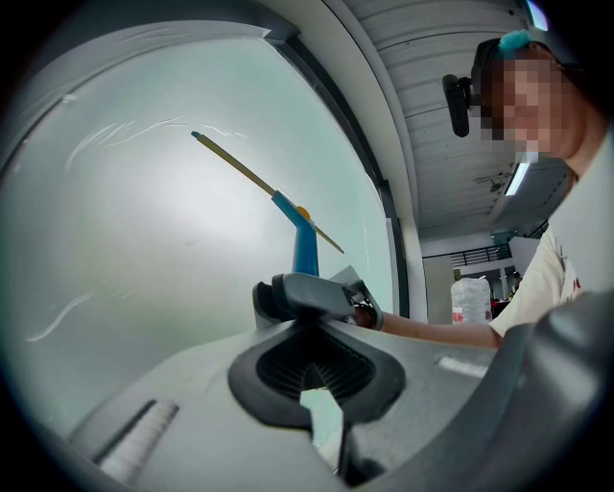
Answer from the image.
[INFO] point [410, 238] depth value (centimetres): 197.8
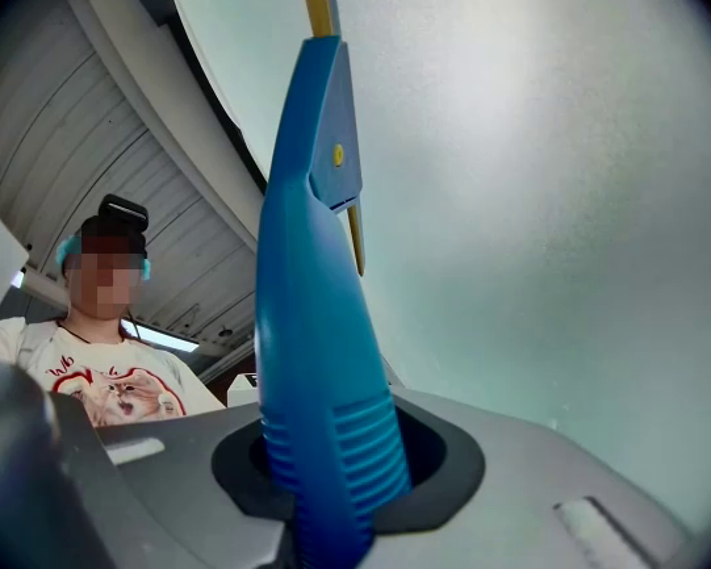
[INFO] point [195, 260] depth value (centimetres): 174.6
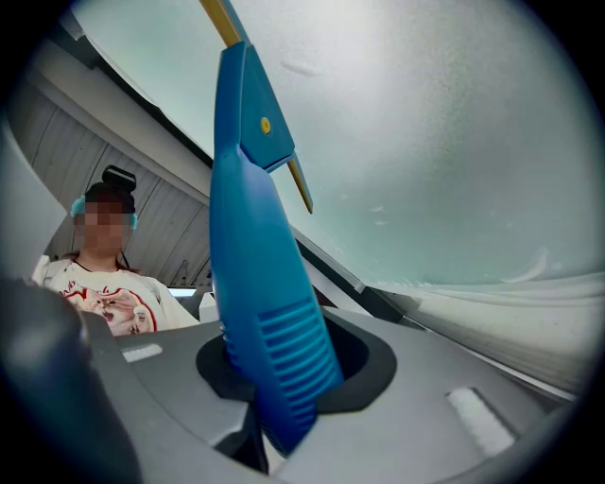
[INFO] point [204, 271] depth value (centimetres): 260.2
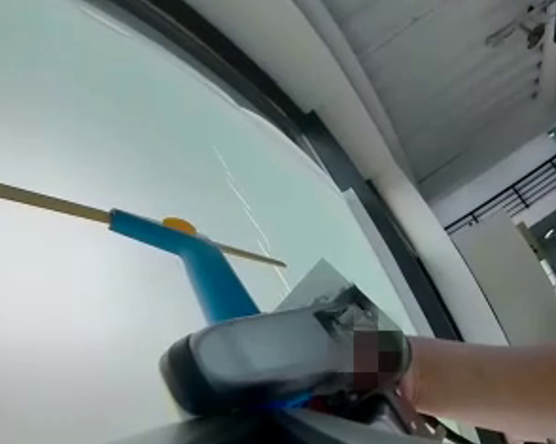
[INFO] point [239, 23] depth value (centimetres): 104.5
